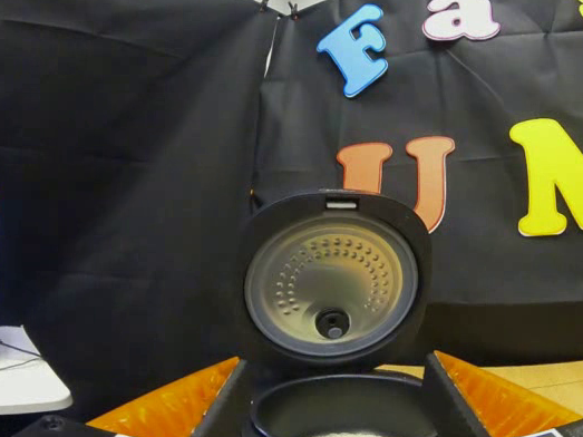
Input: How wide is the lid at x=336, y=251 from the gripper's point of view? Give it in cm.
Output: about 20.7 cm
